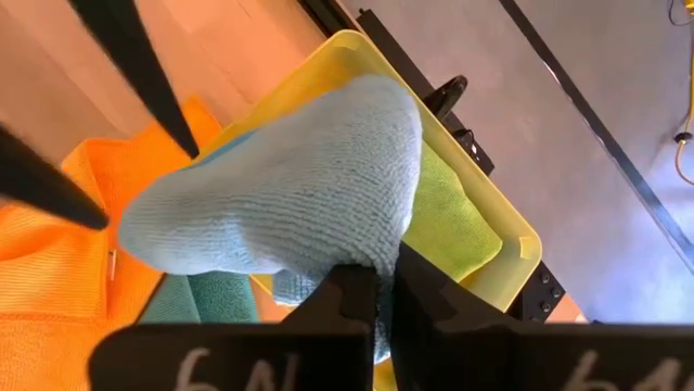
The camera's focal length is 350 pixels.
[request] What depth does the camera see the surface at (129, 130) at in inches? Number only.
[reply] 10.8
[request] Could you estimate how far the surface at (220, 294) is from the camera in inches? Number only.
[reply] 10.8
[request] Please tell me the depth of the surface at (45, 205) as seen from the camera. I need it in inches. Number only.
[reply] 3.8
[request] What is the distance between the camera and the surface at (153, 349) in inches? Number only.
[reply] 1.4
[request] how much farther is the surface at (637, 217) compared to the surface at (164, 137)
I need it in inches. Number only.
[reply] 49.6
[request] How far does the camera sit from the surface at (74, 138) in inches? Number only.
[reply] 10.3
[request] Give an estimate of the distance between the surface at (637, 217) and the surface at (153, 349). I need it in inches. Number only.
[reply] 77.9
